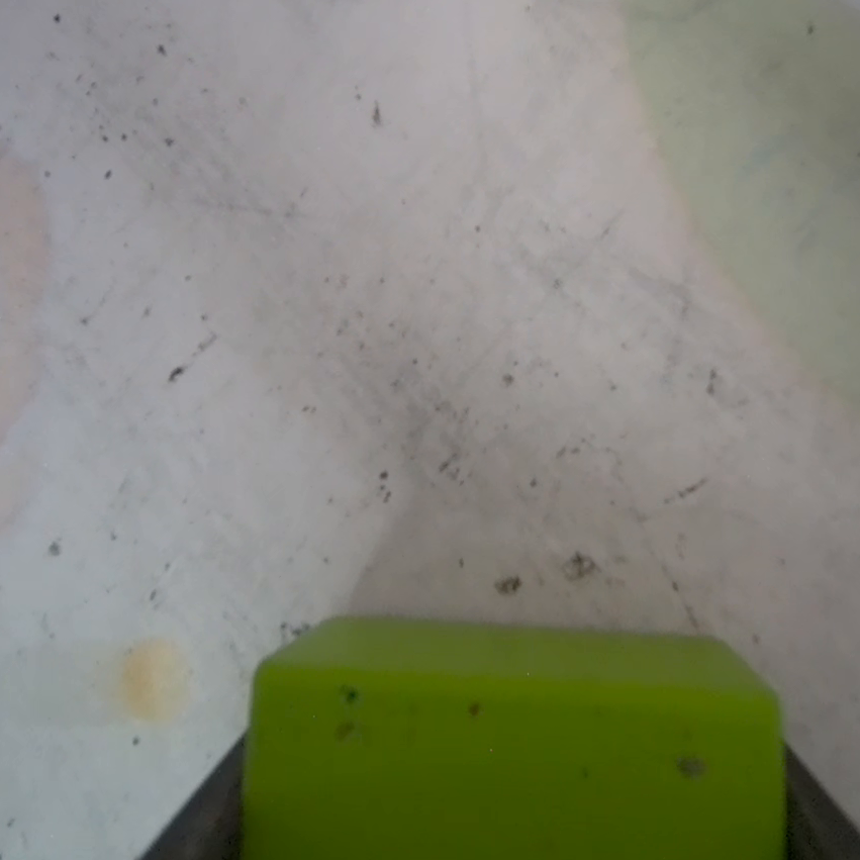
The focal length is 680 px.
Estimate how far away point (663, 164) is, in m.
0.113
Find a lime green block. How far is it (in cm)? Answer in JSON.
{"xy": [497, 785], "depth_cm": 7.5}
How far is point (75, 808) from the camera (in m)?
0.113
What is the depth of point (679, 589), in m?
0.105
